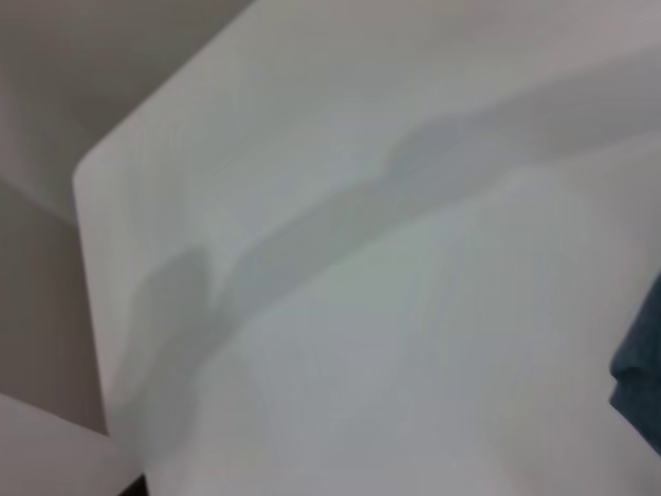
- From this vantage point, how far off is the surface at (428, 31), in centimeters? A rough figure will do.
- Approx. 47 centimeters.
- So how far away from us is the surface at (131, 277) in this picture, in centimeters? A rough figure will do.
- Approx. 52 centimeters.
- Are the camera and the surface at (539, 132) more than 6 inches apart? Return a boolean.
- True
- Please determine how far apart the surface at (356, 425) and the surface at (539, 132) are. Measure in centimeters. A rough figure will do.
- Approx. 19 centimeters.
